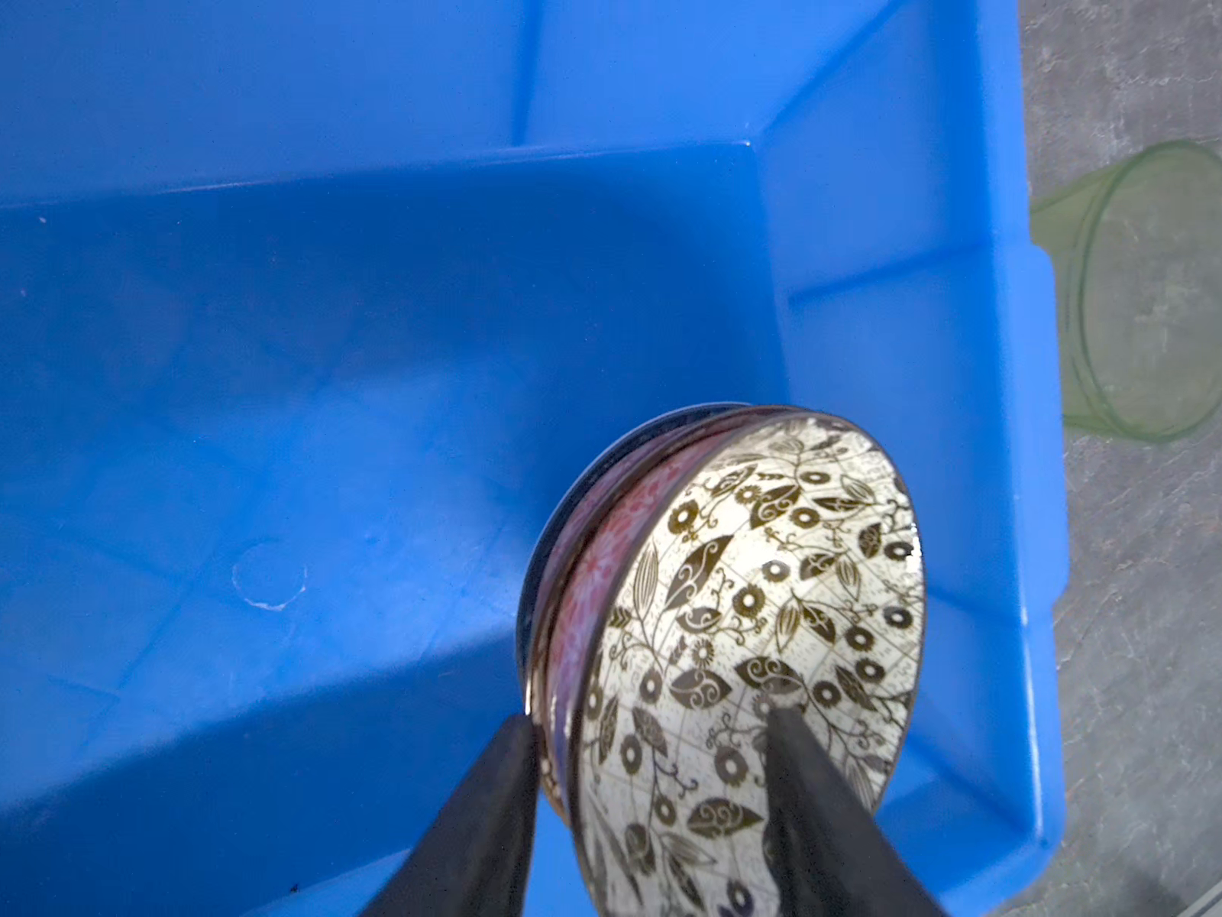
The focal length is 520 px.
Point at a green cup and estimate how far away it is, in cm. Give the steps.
Position in the image: (1145, 234)
Opposite edges: (1130, 158), (1178, 436)
Span in the image = √((1178 − 1130)² + (436 − 158)²) = 282 px
True span ≈ 8.1 cm
Depth = focal length × true span / span in the image = 520 × 8.1 / 282 = 14.9 cm
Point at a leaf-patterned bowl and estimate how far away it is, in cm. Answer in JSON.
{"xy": [727, 597], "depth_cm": 16.1}
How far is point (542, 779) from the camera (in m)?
0.094
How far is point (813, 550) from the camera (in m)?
0.153
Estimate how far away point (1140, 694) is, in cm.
31.6
